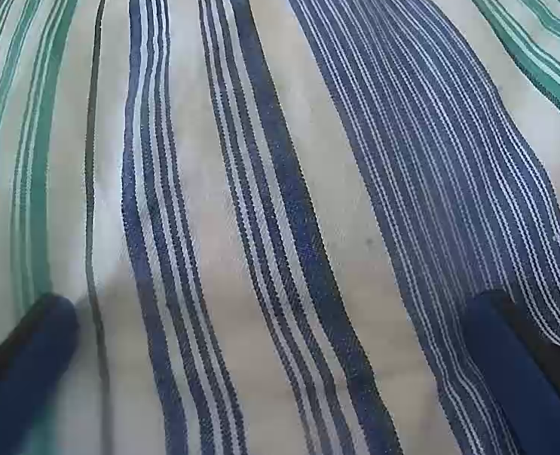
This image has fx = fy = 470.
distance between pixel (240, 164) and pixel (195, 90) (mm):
33
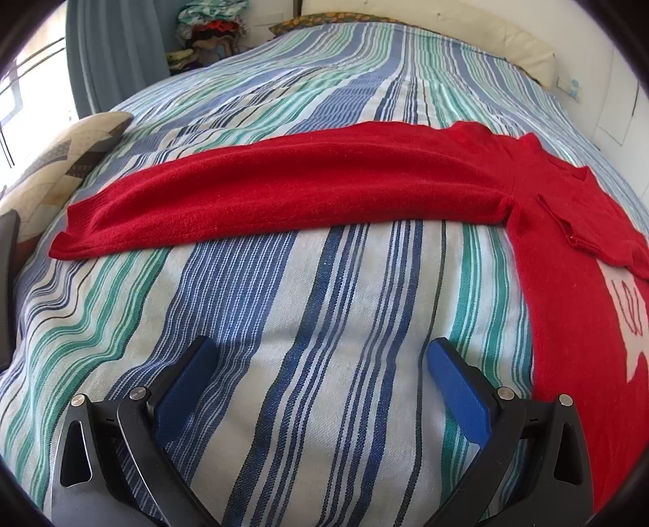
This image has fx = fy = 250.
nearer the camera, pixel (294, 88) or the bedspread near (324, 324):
bedspread near (324, 324)
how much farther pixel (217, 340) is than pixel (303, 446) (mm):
22
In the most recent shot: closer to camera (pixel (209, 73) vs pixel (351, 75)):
pixel (351, 75)
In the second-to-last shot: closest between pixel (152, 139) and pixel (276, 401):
pixel (276, 401)
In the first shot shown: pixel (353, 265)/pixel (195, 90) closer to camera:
pixel (353, 265)
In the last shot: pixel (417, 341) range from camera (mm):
85
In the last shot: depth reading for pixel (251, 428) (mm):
68
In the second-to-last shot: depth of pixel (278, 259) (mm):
107
